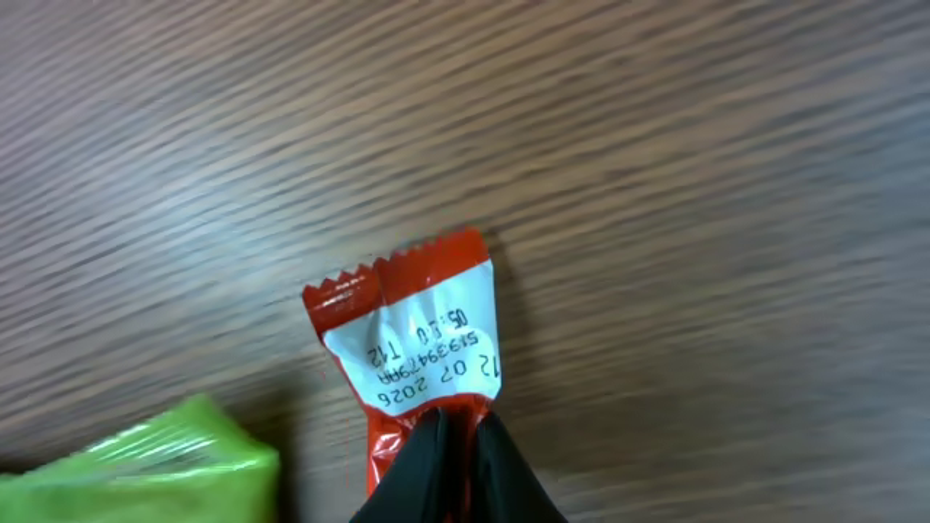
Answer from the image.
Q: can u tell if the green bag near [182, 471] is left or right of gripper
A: Left
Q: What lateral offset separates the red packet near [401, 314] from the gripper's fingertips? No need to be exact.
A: Left: 1 cm
